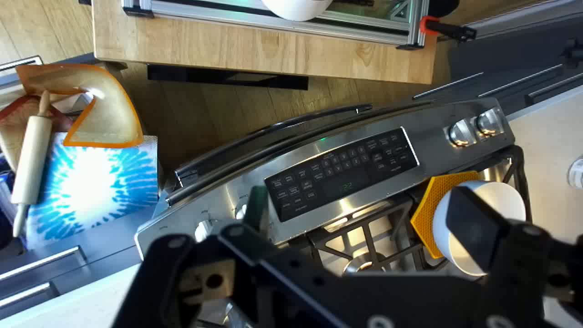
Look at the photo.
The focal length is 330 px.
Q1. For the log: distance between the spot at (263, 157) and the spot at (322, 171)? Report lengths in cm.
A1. 11.4

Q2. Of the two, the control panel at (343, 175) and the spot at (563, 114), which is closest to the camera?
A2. control panel at (343, 175)

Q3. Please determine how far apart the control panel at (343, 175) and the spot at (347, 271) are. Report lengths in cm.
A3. 18.7

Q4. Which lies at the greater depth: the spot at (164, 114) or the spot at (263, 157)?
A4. spot at (164, 114)

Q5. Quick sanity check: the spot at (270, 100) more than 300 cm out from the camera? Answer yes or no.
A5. No.

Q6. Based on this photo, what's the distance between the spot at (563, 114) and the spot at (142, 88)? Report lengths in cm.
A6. 136.7

